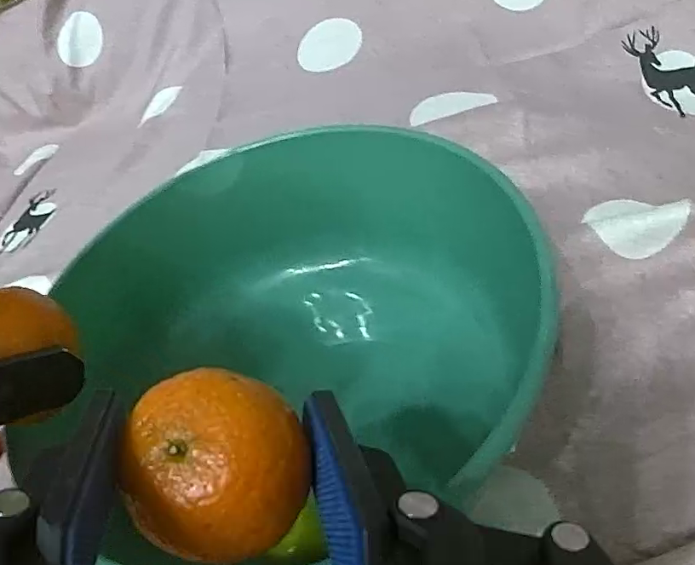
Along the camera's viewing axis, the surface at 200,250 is 262 millimetres out.
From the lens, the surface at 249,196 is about 258 millimetres away.
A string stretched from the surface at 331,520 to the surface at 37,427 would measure 130 millimetres.
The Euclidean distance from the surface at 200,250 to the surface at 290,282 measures 50 millimetres.
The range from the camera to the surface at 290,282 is 272 millimetres.
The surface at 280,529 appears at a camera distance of 96 millimetres.
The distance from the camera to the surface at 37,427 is 161 millimetres.
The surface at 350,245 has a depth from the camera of 263 millimetres.
